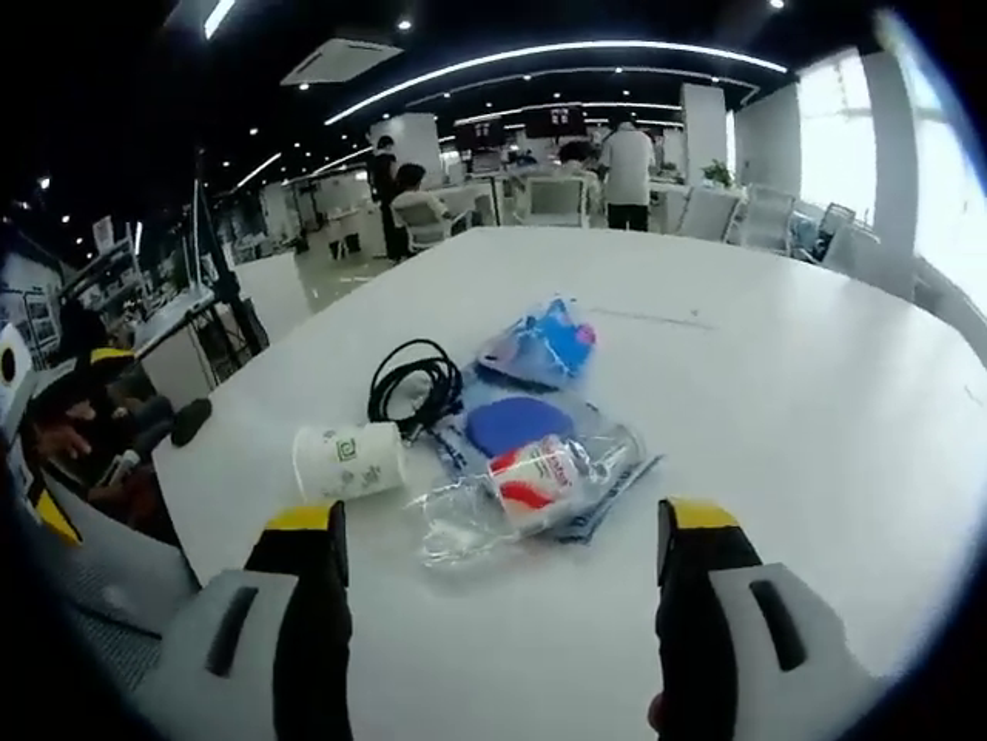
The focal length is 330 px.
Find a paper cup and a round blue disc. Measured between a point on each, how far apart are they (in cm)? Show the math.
Paper cup: pixel (344, 462), depth ≈ 21.7 cm
Round blue disc: pixel (501, 425), depth ≈ 28.3 cm
Difference across the image ≈ 12.0 cm
Depth difference = 28.3 − 21.7 = 6.6 cm
Total distance = √(difference across the image² + depth difference²) = √(12.0² + 6.6²) = 13.7 cm
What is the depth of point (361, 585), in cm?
17.7
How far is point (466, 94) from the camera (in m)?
4.42
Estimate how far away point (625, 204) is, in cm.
232.5
